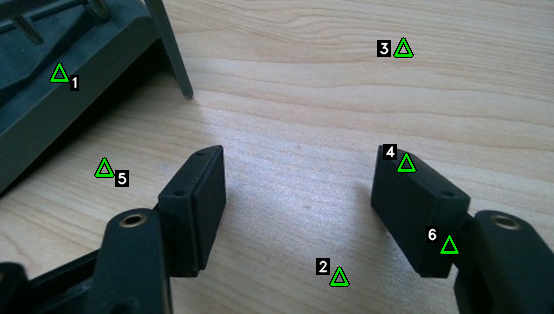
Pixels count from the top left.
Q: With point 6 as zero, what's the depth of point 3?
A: The depth gap between point 6 and the farther point 3 is 0.078 m.
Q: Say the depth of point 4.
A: Point 4 lies at roughly 0.081 m from the camera.
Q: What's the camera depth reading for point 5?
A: The depth of point 5 is 0.113 m.
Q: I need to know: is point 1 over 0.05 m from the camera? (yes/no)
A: Yes.
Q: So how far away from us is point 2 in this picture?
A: From the lens, point 2 is about 0.093 m away.
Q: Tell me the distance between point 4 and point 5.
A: The 3D distance between point 4 and point 5 comes to 0.111 m.
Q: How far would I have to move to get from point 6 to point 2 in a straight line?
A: From point 6 to point 2 it is 0.037 m.
